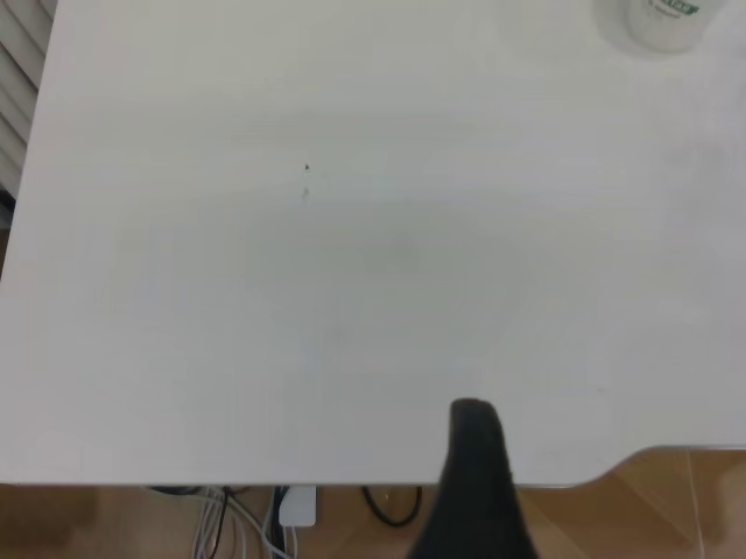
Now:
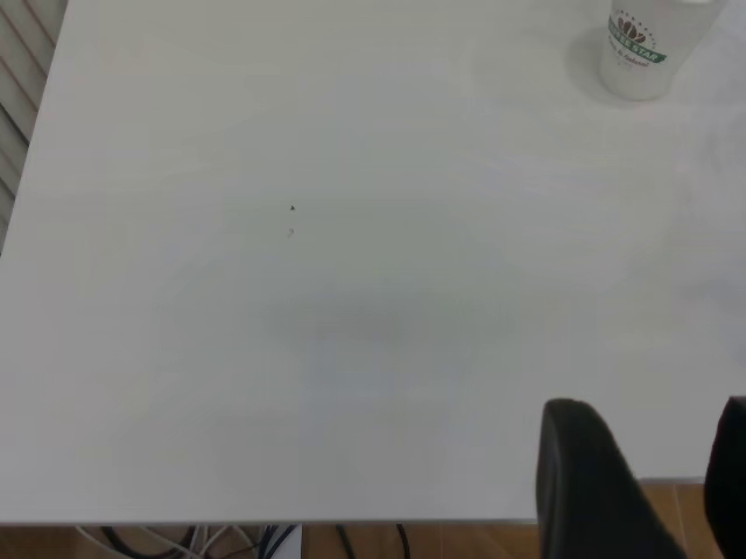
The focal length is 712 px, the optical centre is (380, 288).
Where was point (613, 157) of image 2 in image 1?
[639, 114]
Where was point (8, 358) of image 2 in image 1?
[29, 322]
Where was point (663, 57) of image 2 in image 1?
[696, 9]
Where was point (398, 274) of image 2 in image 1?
[415, 238]
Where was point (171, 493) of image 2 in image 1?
[194, 456]
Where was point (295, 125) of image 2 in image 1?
[309, 79]
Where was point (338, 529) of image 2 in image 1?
hidden
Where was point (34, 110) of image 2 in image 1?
[41, 55]
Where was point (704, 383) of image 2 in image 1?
[722, 351]
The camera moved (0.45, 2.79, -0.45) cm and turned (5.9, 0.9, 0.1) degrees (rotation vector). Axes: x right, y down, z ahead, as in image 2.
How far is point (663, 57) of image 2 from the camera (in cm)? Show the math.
Match in image 1: (696, 9)
Lens distortion: small
Corrected for the turn = (696, 9) rotated by (-5.9, -0.9, -0.1) degrees = (672, 92)
Disparity in y = 92 - 57 = 35 px
Pixels from centre = 92 - 288 = -196 px
Depth = (focal length * move down - pixels from centre * move ahead) / disparity = (712 * 2.79 - (-196) * (-0.45)) / 35 = (1986.48 - 88.2) / 35 = 1898.28 / 35 = 54.2 cm
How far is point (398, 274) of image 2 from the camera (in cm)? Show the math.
Match in image 1: (415, 238)
Lens distortion: small
Corrected for the turn = (415, 238) rotated by (-5.9, -0.9, -0.1) degrees = (404, 311)
Disparity in y = 311 - 274 = 37 px
Pixels from centre = 311 - 288 = 23 px
Depth = (focal length * move down - pixels from centre * move ahead) / disparity = (712 * 2.79 - 23 * (-0.45)) / 37 = (1986.48 - (-10.35)) / 37 = 1996.83 / 37 = 54.0 cm
